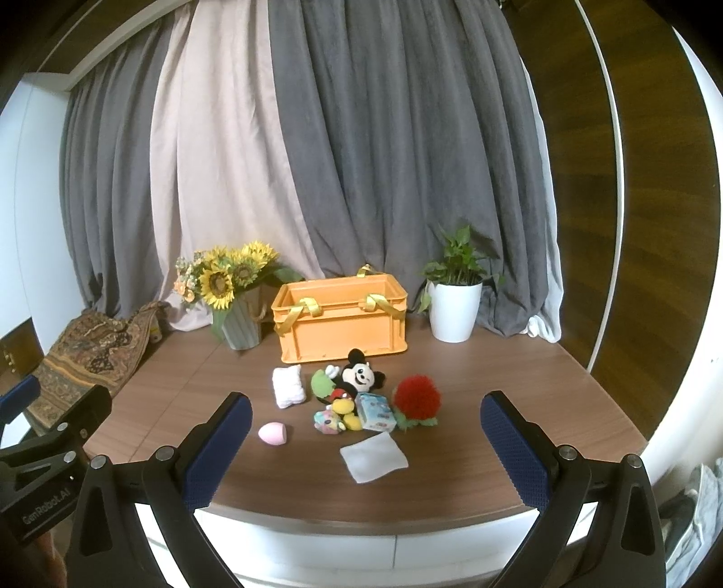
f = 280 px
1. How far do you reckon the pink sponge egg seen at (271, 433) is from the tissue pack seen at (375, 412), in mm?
166 mm.
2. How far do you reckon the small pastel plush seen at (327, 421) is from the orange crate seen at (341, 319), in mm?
242 mm.
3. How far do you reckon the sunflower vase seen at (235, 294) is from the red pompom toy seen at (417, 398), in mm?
458 mm.
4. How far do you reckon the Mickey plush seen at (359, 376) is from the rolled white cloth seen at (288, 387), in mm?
128 mm.
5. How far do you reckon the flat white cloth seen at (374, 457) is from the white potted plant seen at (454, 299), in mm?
390 mm.
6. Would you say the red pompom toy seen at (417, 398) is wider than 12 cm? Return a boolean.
False
